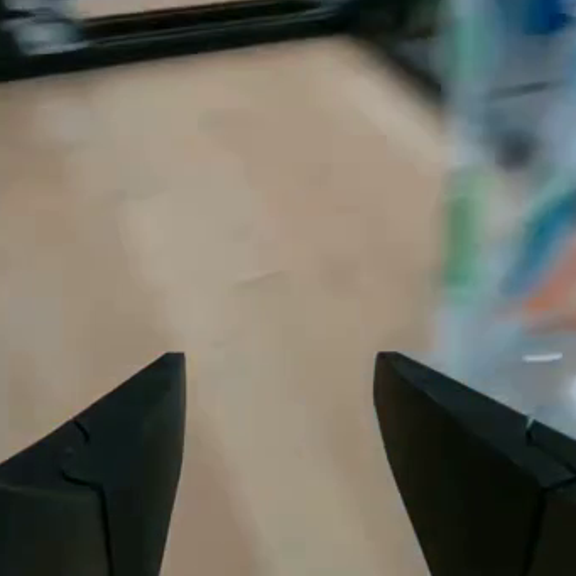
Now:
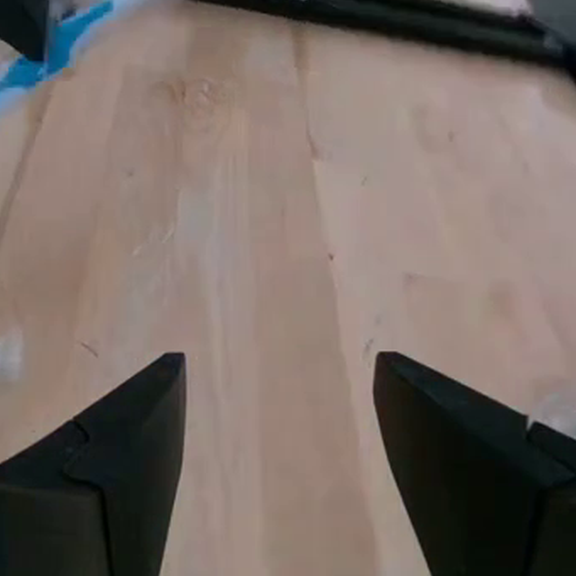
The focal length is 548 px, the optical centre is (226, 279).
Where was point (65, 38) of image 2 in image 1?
moved
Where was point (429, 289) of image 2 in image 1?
[265, 289]
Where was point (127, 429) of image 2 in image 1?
on the gripper
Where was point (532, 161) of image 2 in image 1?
[333, 128]
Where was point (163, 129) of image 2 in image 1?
out of view
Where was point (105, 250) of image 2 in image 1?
out of view
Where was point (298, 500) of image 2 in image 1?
[181, 562]
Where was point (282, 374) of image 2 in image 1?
hidden
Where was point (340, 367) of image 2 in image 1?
[194, 403]
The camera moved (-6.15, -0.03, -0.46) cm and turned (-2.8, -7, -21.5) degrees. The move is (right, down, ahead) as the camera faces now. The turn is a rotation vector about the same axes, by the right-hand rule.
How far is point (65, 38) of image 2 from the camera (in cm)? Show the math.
In image 1: it moved, so can't triangulate
Depth by eye ≈ 17.9 cm
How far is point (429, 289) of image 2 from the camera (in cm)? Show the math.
In image 1: (265, 289)
Lens distortion: small
With the camera's turn undone = (265, 289) rotated by (2.8, 7, 21.5) degrees = (330, 289)
Disparity in x = 330 − 429 = -99 px
Pixels from centre = 330 − 226 = 104 px
Depth = (focal length × move right − pixels from centre × move ahead) / disparity = (548 × (-6.15) − 104 × (-0.46)) / (-99) = (-3370.2 − (-47.84)) / (-99) = -3322.36 / (-99) = 33.6 cm
